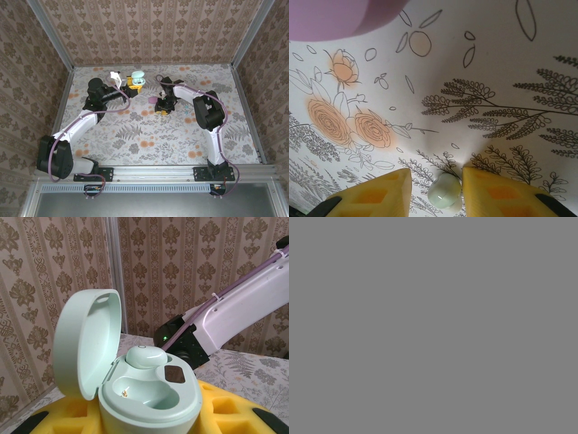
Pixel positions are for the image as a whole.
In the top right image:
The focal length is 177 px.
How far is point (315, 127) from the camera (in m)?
0.138
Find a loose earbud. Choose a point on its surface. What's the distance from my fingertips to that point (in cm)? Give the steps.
Where the fingertips would meet: pixel (437, 175), depth ≈ 9.3 cm
Loose earbud: pixel (444, 192), depth ≈ 9.0 cm
Forward = object depth - fingertip depth = 9.0 - 9.3 = -0.3 cm
Right of the fingertips ≈ 0.4 cm
Down from the fingertips ≈ 0.8 cm
Distance = sqrt(forward^2 + right^2 + down^2) = sqrt((-0.3)^2 + 0.4^2 + 0.8^2) = 0.9 cm
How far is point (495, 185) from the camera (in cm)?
7.1
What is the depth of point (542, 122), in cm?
6.1
